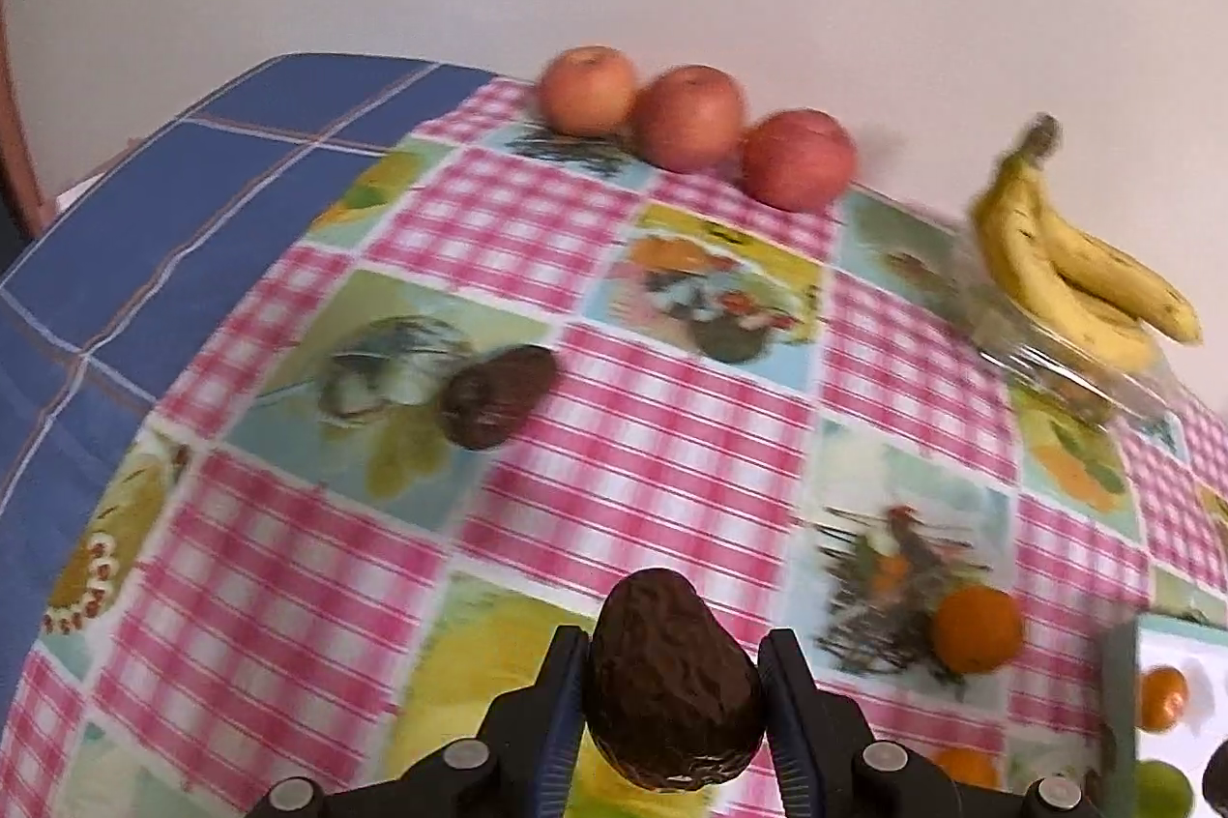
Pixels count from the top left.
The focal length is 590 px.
The estimated width of the dark wrinkled avocado at column 670, row 689 is 3.2 centimeters.
